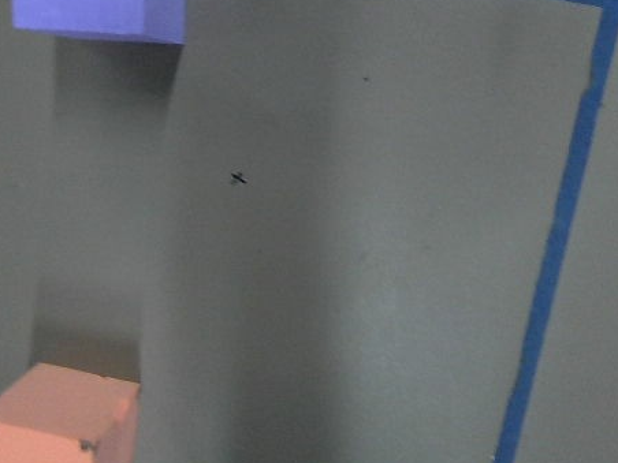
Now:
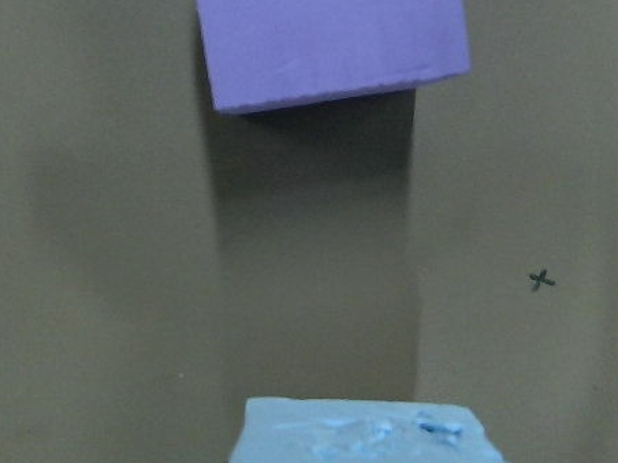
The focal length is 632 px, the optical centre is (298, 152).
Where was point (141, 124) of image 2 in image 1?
[19, 33]
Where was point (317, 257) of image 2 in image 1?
[107, 134]
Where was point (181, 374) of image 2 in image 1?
[18, 185]
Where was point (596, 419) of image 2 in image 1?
[256, 272]
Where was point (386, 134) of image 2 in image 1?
[160, 69]
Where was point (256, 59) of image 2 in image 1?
[36, 6]
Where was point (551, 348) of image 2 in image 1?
[236, 222]
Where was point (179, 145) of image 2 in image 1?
[39, 50]
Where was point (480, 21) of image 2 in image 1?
[229, 10]
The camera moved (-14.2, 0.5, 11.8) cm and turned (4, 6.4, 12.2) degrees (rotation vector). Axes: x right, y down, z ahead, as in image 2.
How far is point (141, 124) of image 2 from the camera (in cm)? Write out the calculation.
In image 1: (19, 33)
Lens distortion: small
Corrected for the turn = (19, 33) rotated by (-4, -6.4, -12.2) degrees = (-83, 144)
Shift in x = -83 - 141 = -224 px
Pixels from centre = -83 - 298 = -381 px
Depth = (focal length * move right - pixels from centre * move ahead) / shift = (632 * (-14.2) - (-381) * 11.8) / (-224) = (-8974.4 - (-4495.8)) / (-224) = -4478.6 / (-224) = 20.0 cm
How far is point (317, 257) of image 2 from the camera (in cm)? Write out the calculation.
In image 1: (107, 134)
Lens distortion: small
Corrected for the turn = (107, 134) rotated by (-4, -6.4, -12.2) degrees = (32, 228)
Shift in x = 32 - 317 = -285 px
Pixels from centre = 32 - 298 = -266 px
Depth = (focal length * move right - pixels from centre * move ahead) / shift = (632 * (-14.2) - (-266) * 11.8) / (-285) = (-8974.4 - (-3138.8)) / (-285) = -5835.6 / (-285) = 20.5 cm
